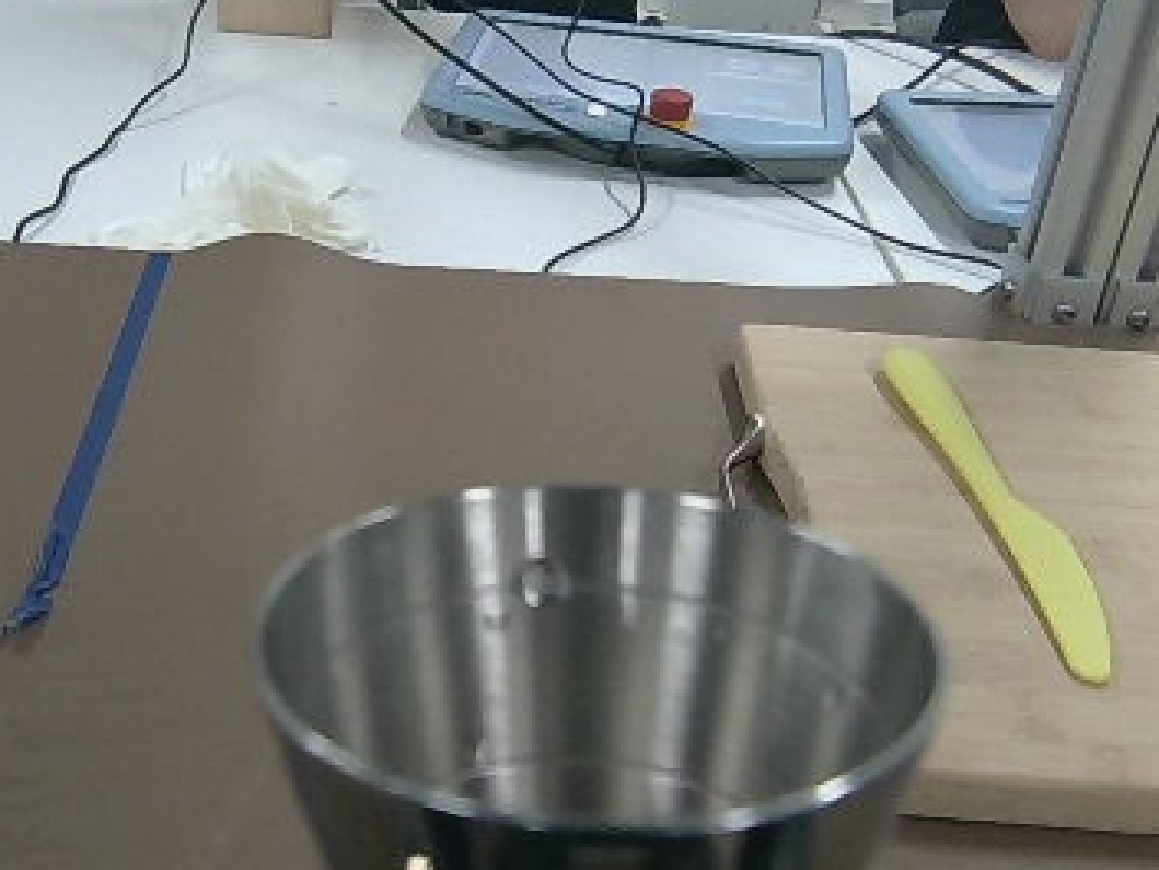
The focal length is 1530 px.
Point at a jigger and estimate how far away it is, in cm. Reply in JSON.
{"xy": [615, 832], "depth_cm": 17.4}
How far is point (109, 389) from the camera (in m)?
0.557
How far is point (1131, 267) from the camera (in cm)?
63.0
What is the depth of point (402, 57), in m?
1.200
